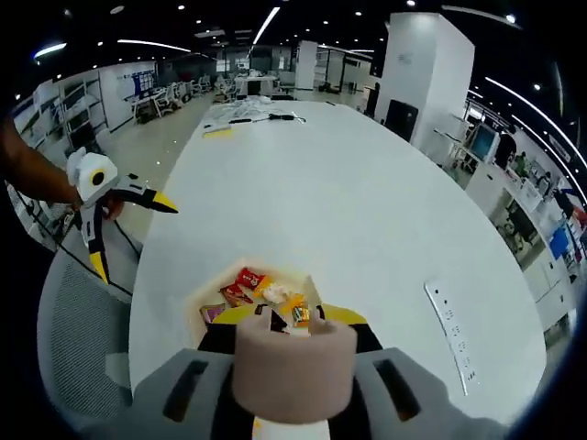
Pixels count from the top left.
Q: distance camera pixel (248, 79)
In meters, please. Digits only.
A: 4.084
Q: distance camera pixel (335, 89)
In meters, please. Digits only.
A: 5.451
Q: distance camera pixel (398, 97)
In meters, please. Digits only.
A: 2.082
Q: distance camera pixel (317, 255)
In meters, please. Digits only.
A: 0.368
